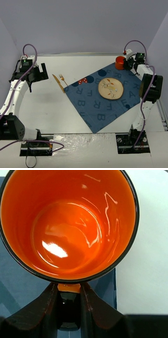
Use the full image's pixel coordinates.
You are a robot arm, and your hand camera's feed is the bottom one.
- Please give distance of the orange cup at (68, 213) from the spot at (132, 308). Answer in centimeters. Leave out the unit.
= 12.3
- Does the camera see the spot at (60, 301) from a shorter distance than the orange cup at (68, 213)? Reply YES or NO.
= YES.
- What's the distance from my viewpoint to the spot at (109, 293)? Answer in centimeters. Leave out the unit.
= 20.5
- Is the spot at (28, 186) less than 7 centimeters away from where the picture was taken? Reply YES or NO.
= NO.
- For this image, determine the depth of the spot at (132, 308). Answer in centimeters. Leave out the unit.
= 21.1
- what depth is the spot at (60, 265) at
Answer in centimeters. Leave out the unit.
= 15.0
